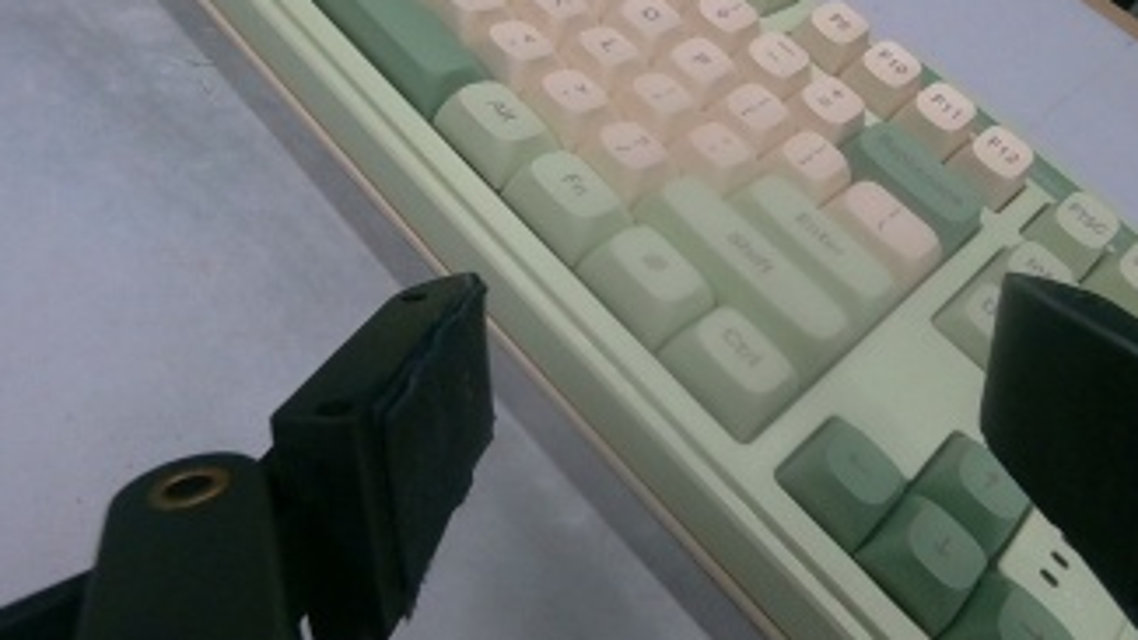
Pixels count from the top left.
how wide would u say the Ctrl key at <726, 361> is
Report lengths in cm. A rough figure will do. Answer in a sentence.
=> The real-world width of the Ctrl key at <726, 361> is close to 2 centimetres.
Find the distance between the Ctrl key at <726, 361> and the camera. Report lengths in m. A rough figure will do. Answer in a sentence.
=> The distance between the lens and the Ctrl key at <726, 361> is 0.14 metres.
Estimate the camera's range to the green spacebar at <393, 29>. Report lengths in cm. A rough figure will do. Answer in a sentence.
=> From where the picture was taken, the green spacebar at <393, 29> is about 16 centimetres away.
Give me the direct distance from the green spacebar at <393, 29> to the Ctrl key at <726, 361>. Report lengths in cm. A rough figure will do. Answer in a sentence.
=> The segment joining the green spacebar at <393, 29> and the Ctrl key at <726, 361> has a length of 10 centimetres.
